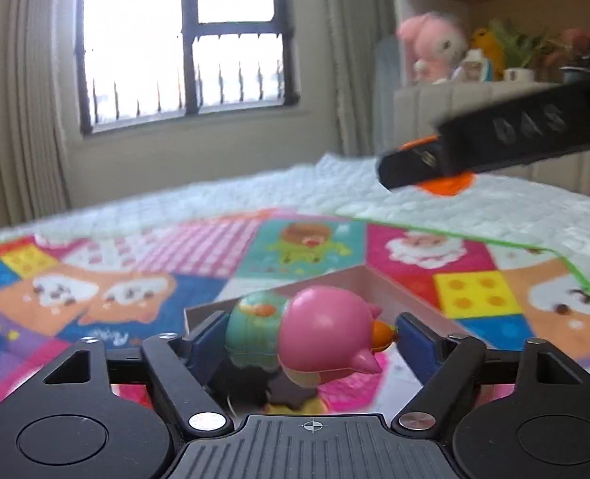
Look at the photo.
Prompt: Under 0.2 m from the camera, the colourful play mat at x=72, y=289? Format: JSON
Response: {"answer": false}

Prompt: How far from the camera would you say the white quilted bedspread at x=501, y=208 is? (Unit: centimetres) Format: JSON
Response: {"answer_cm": 72.6}

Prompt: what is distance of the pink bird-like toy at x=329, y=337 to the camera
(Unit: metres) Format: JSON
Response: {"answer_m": 0.115}

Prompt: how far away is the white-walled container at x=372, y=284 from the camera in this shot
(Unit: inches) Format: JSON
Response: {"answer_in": 14.1}

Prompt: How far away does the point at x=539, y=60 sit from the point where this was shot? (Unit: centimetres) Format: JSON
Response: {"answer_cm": 102.6}

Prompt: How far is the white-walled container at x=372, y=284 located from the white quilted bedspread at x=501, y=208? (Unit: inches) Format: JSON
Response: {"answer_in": 21.8}

